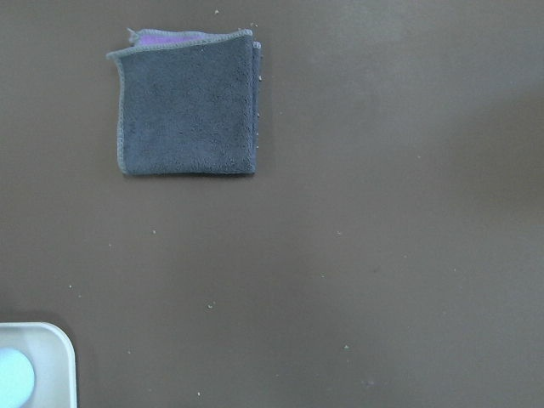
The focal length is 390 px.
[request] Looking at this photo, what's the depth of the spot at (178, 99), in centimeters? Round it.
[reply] The range from the camera to the spot at (178, 99) is 35 centimeters.
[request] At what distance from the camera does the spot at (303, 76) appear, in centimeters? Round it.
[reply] From the viewpoint of this photo, the spot at (303, 76) is 35 centimeters away.
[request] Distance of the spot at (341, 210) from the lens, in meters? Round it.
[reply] The depth of the spot at (341, 210) is 0.34 meters.
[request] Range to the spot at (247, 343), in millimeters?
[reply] The spot at (247, 343) sits 344 millimeters from the camera.
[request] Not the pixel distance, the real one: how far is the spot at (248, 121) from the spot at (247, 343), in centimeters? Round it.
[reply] The segment joining the spot at (248, 121) and the spot at (247, 343) has a length of 19 centimeters.
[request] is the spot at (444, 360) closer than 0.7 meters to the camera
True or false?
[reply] true
